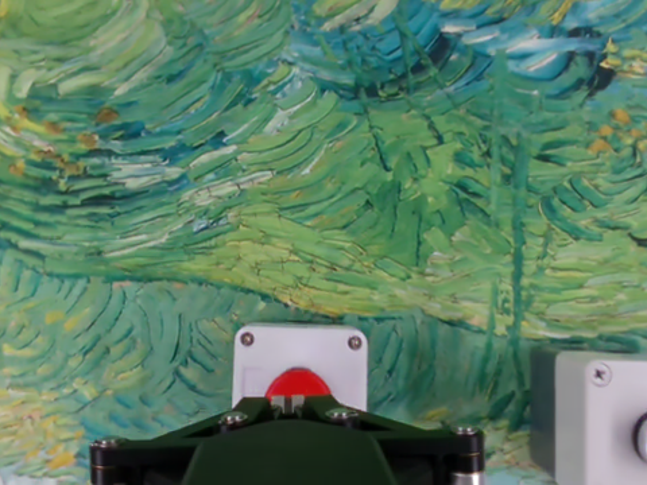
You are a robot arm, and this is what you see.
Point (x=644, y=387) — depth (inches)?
Maybe 12 inches.
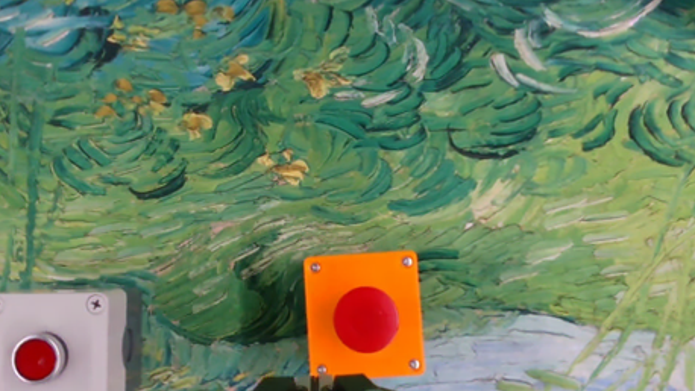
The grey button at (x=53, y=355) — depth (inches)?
Maybe 15 inches.
